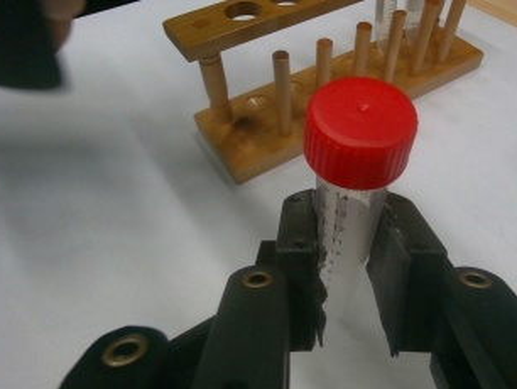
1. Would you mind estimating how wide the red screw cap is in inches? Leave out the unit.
0.6
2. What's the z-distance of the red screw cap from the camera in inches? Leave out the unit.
2.1
